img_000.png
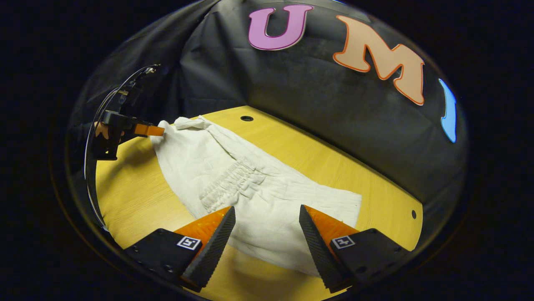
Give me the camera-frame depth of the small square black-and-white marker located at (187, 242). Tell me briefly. Around 0.057 m.
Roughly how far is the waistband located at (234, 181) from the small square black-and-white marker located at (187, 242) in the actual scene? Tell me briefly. 0.123 m or so.
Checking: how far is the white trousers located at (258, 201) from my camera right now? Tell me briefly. 0.177 m, roughly.
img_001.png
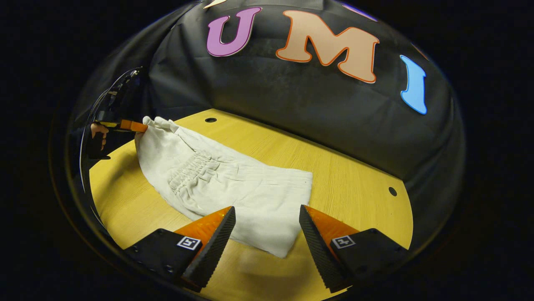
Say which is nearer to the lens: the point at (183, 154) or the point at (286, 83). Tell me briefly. Closer: the point at (183, 154)
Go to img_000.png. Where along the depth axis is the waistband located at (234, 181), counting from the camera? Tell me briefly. Looks like 0.178 m.
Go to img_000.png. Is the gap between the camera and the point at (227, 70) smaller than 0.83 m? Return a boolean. True
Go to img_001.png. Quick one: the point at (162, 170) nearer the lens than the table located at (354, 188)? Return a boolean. True
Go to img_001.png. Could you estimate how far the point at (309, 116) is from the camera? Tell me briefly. Estimated at 0.383 m.
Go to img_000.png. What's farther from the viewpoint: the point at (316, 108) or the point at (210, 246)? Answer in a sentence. It's the point at (316, 108).
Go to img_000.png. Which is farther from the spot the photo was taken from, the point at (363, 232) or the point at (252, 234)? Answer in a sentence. The point at (252, 234) is more distant.
